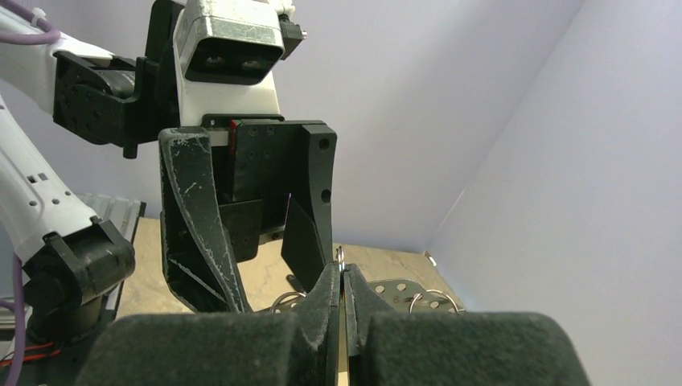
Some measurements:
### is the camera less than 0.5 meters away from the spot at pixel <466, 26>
no

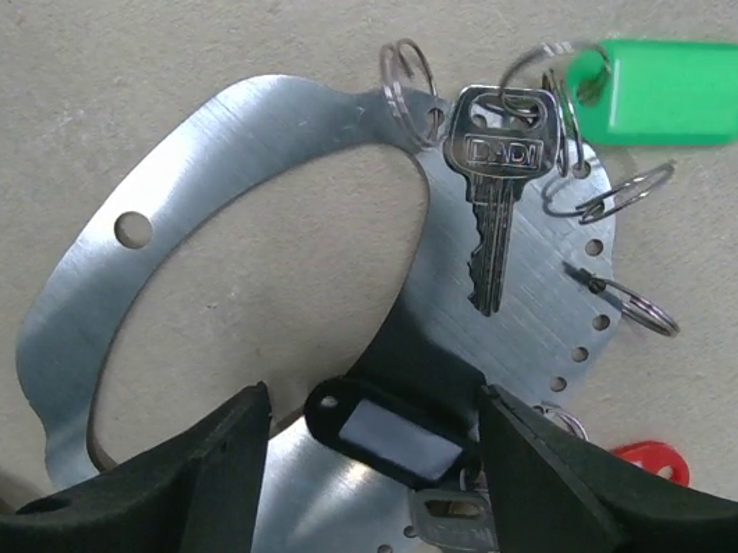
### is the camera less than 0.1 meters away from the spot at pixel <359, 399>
no

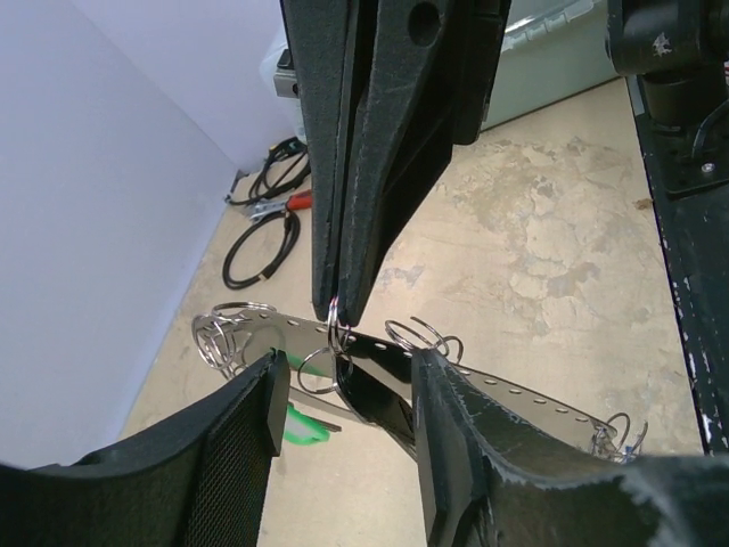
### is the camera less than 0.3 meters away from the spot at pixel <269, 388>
yes

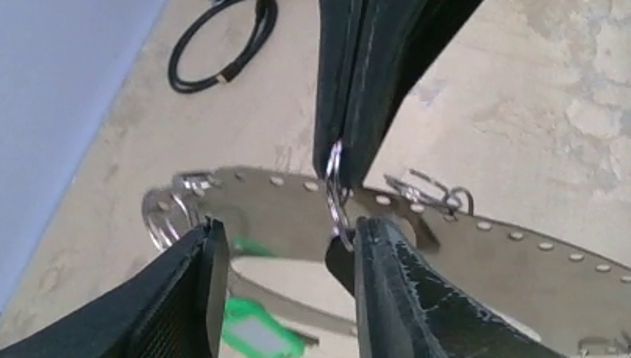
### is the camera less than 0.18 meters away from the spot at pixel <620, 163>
no

